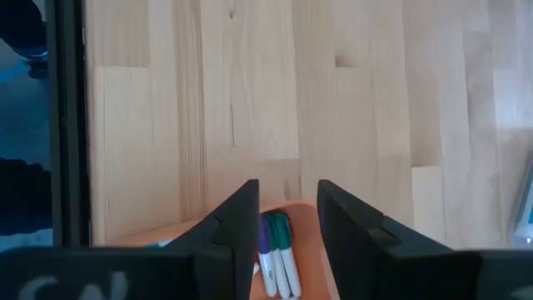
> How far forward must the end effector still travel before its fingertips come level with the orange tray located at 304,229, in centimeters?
The orange tray located at 304,229: 11.0 centimeters.
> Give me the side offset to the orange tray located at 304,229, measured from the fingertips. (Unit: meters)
0.024 meters right or so.
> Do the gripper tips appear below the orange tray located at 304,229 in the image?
No.
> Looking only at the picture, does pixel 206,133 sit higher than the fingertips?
Yes.
